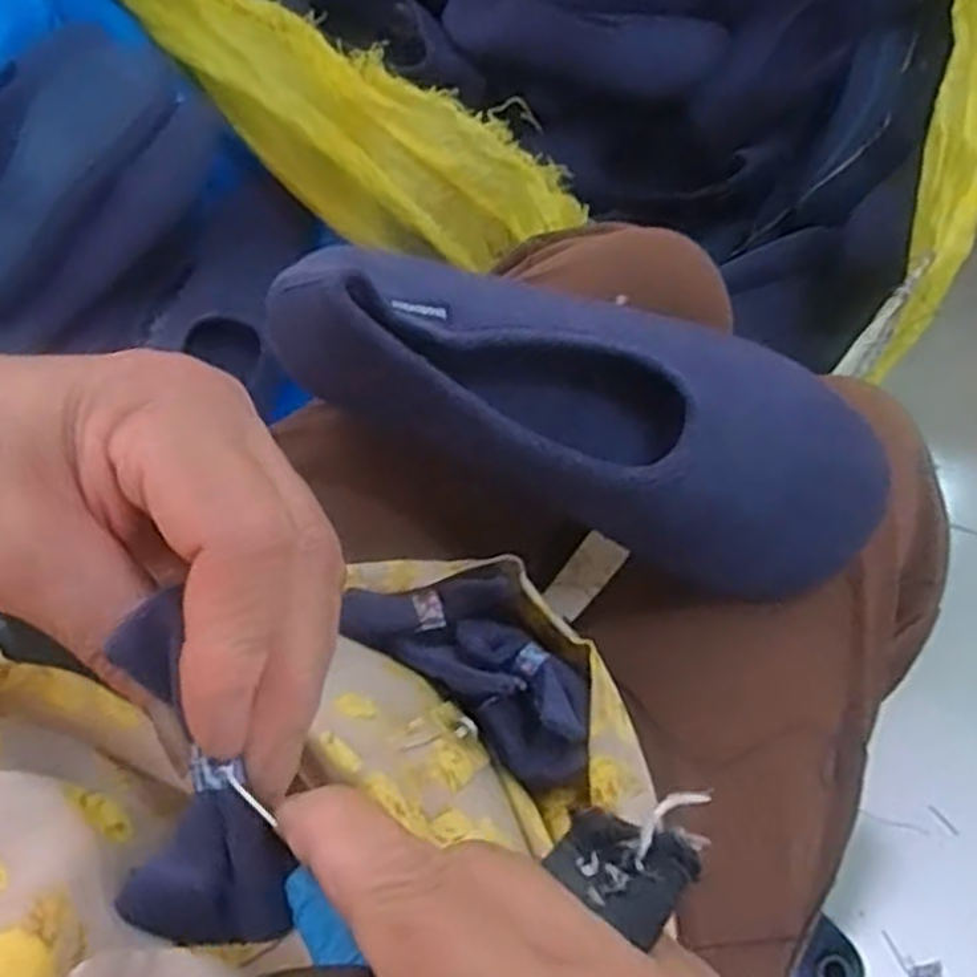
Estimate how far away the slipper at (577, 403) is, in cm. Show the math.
Edge pixels: (302, 258), (868, 541)
True size across the line of sight ≈ 24.9 cm
Size in pixels = √((868 - 302)² + (541 - 258)²) = 633 px
Focal length ≈ 910 px
Distance = focal length · true size / size in pixels = 910 · 24.9 / 633 = 35.8 cm
